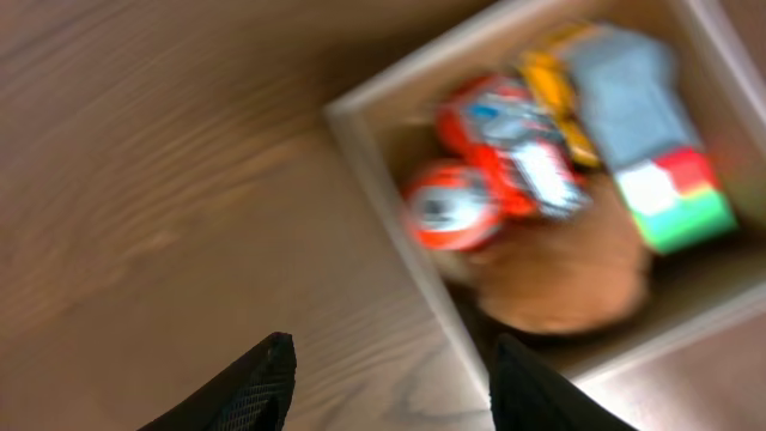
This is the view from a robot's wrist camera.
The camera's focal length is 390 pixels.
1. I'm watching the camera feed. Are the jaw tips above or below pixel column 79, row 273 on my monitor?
Below
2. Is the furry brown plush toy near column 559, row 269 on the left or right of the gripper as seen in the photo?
Right
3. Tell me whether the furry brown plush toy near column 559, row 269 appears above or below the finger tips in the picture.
Above
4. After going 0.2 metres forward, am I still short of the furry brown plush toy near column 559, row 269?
No
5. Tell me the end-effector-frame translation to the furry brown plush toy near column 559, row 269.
Right 0.104 metres, down 0.058 metres and forward 0.122 metres
